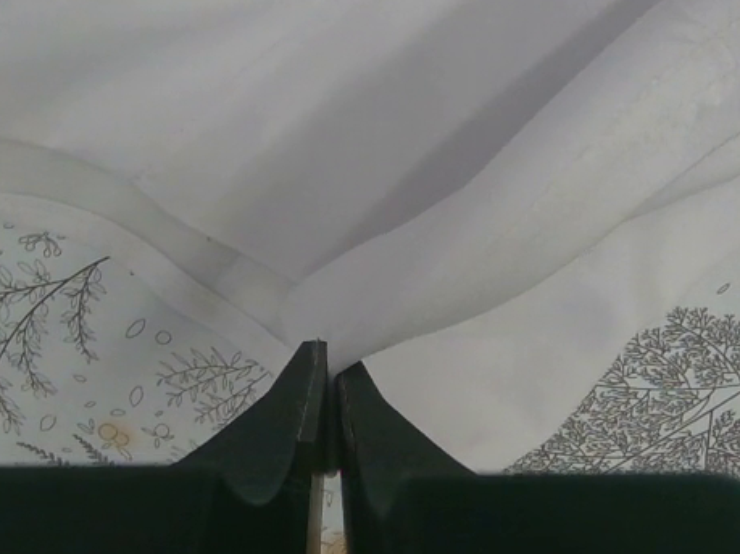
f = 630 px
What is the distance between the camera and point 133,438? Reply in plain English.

Depth: 263 millimetres.

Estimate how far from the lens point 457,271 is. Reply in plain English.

About 155 millimetres.

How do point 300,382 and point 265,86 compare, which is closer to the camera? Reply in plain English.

Should be point 300,382.

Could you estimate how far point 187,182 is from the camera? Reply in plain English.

It's 218 millimetres away.

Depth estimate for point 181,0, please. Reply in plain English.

Maybe 194 millimetres.

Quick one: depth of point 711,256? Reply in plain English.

It's 215 millimetres away.

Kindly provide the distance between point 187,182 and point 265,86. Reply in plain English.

Looks like 44 millimetres.

